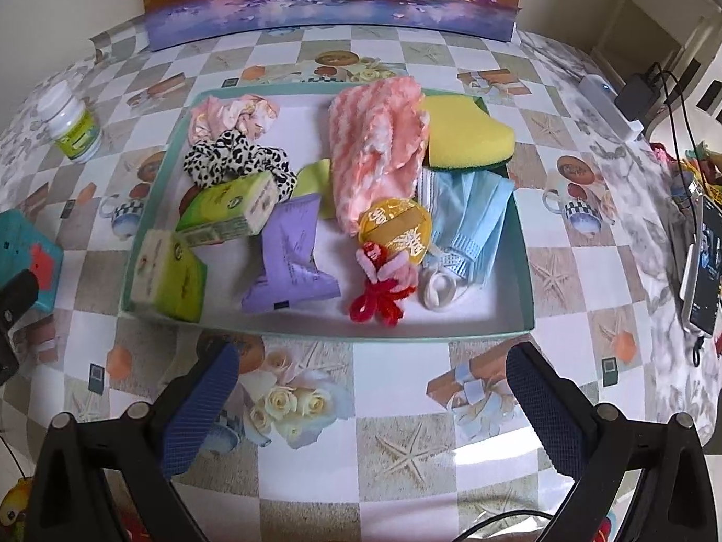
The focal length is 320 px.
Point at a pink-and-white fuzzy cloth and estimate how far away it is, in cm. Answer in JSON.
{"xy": [377, 121], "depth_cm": 21.2}
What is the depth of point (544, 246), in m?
0.251
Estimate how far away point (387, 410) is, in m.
0.192
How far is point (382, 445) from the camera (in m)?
0.181
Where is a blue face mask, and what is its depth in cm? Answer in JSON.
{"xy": [467, 203], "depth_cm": 22.6}
